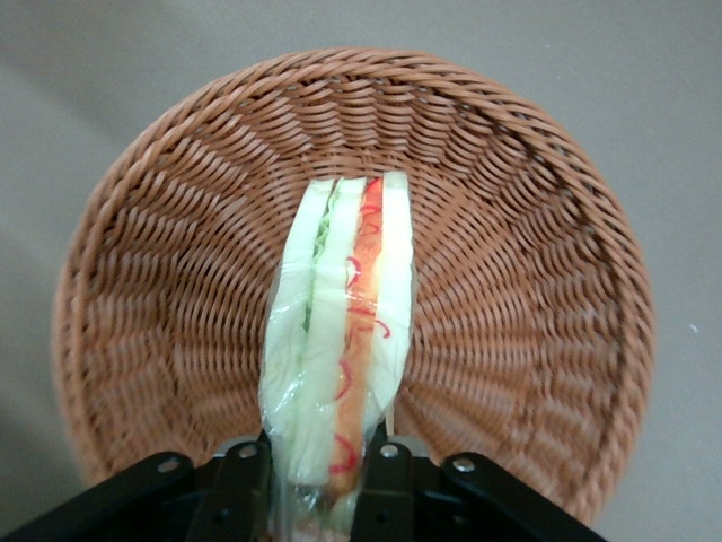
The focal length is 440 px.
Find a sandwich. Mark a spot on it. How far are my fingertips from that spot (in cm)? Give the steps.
Where the fingertips would meet: at (331, 417), depth ≈ 16.3 cm
Sandwich: at (339, 339), depth ≈ 14.3 cm
Forward = object depth - fingertip depth = 14.3 - 16.3 = -2.0 cm
Right of the fingertips ≈ 0.4 cm
Down from the fingertips ≈ -3.2 cm
Straight-line distance = √(forward² + right² + down²) = √((-2.0)² + 0.4² + (-3.2)²) = 3.8 cm
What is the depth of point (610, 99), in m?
0.259
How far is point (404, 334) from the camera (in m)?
0.148
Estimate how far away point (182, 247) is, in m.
0.248
